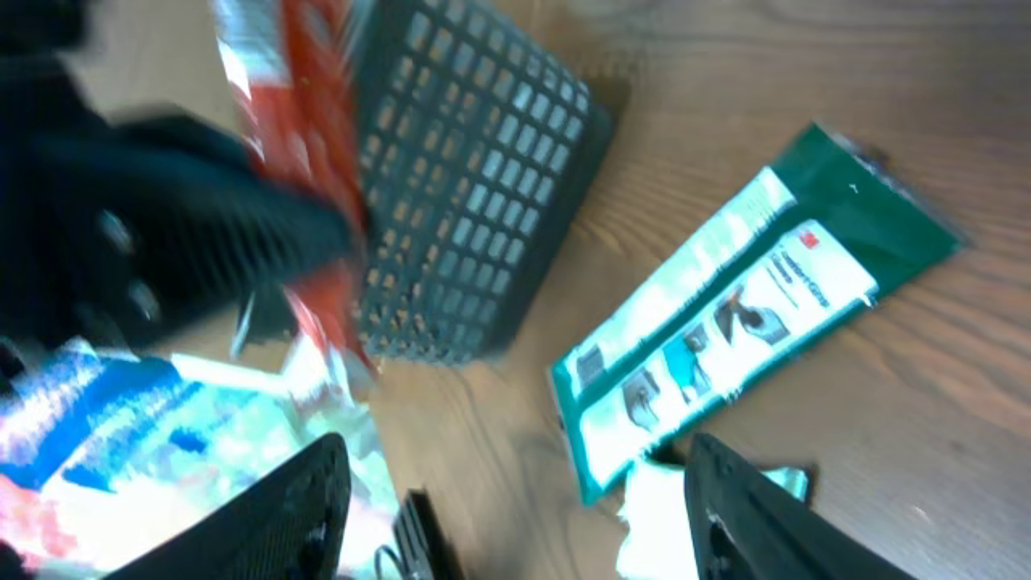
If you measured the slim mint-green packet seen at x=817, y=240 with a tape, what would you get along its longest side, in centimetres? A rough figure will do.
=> roughly 30 centimetres
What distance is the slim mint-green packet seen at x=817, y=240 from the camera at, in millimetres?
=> roughly 312 millimetres
